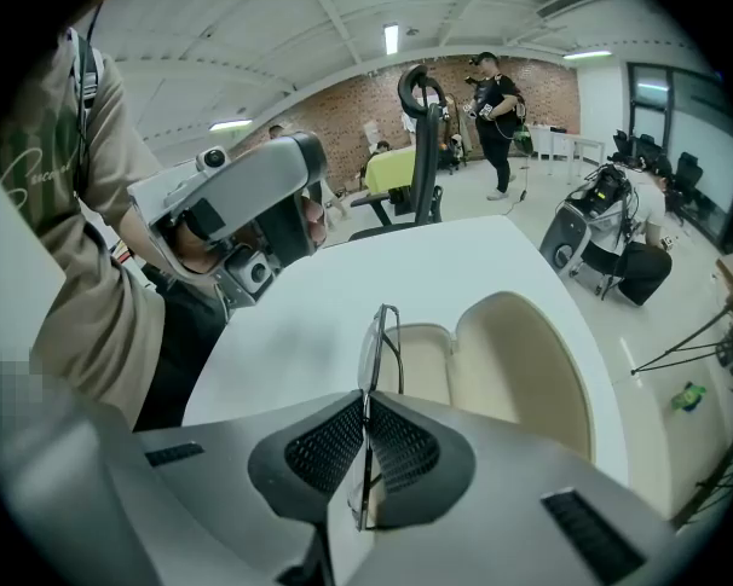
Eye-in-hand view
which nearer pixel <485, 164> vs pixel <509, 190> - Pixel <509, 190>.
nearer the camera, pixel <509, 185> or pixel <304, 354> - Pixel <304, 354>.
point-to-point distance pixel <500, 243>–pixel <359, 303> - 0.26 m.
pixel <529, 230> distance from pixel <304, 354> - 2.27 m.
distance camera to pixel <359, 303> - 0.28 m.
